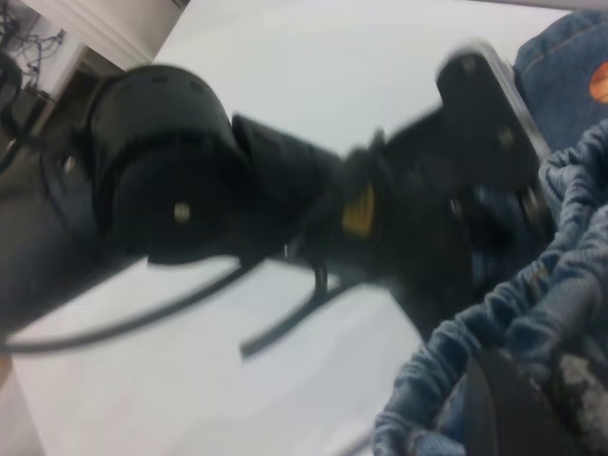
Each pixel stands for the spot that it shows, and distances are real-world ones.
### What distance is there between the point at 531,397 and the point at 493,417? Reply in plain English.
Taking depth into account, the point at 531,397 and the point at 493,417 are 0.9 cm apart.

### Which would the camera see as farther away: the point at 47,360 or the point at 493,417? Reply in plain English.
Of the point at 47,360 and the point at 493,417, the camera is farther from the point at 47,360.

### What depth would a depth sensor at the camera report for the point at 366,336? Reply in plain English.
The camera is separated from the point at 366,336 by 43.7 cm.

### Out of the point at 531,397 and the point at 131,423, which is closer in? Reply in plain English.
Checking the point at 531,397 against the point at 131,423, the one with less depth is the point at 531,397.

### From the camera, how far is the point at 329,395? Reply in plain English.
Relative to the camera, the point at 329,395 sits at a depth of 43.9 cm.

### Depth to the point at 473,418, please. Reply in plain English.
Relative to the camera, the point at 473,418 sits at a depth of 9.6 cm.

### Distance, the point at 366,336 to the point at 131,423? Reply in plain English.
The point at 366,336 and the point at 131,423 are 29.3 cm apart.

